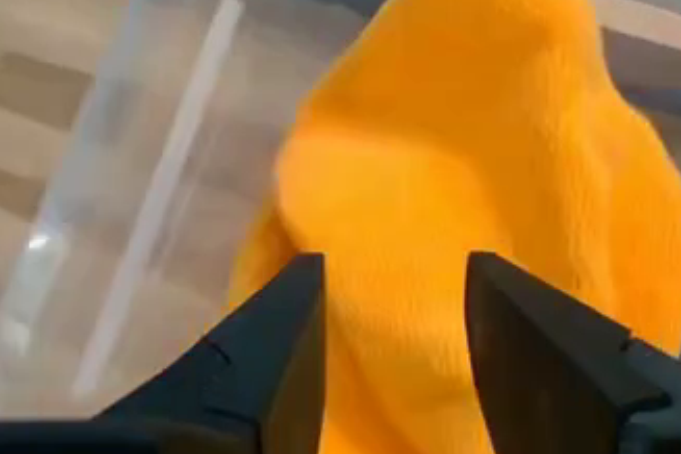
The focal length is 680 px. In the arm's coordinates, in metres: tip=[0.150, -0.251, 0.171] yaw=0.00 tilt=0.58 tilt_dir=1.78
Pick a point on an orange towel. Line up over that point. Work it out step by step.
Orange towel: at (484, 186)
Spot straight below the gripper: (416, 289)
Gap right in the image ≈ 0.018 m
Gap up in the image ≈ 0.027 m
Image right, in the arm's axes = (cos(yaw), sin(yaw)) = (cos(0.00), sin(0.00)) = (1.000, 0.000)
Image up, in the arm's axes = (-sin(yaw), cos(yaw)) = (0.000, 1.000)
Move = gap right · image right + gap up · image up = 0.018 · (1.000, 0.000) + 0.027 · (0.000, 1.000) = (0.018, 0.027) m
Goal = tip + move = (0.150, -0.251) + (0.018, 0.027) = (0.168, -0.224) m
Length of the move = √(0.018² + 0.027²) = 0.032 m
Lined up to begin with (within 0.02 m)? 0.032 ≥ 0.02, so no
